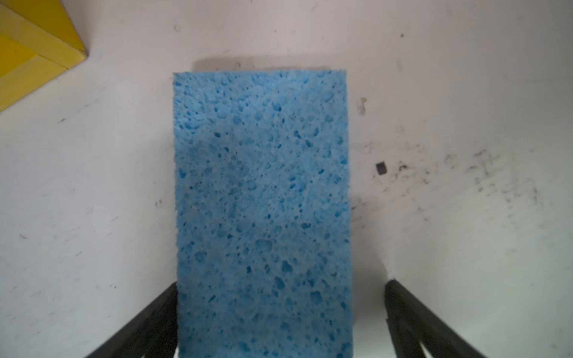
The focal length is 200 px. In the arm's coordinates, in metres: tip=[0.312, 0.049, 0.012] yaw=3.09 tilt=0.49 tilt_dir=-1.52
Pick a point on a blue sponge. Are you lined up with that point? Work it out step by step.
Blue sponge: at (264, 202)
Spot straight below the gripper: (283, 290)
Offset right in the image ≈ -0.007 m
Offset up in the image ≈ 0.040 m
Image right, in the arm's axes = (cos(yaw), sin(yaw)) = (cos(3.09), sin(3.09)) = (-0.999, 0.052)
Image up, in the arm's axes = (-sin(yaw), cos(yaw)) = (-0.052, -0.999)
Move = offset right * image right + offset up * image up = -0.007 * (-0.999, 0.052) + 0.040 * (-0.052, -0.999) = (0.005, -0.040) m
New position = tip + move = (0.312, 0.049) + (0.005, -0.040) = (0.317, 0.009) m
Distance to move = sqrt(0.005^2 + (-0.040)^2) = 0.040 m
Lined up (within 0.02 m)? 0.040 >= 0.02, so no
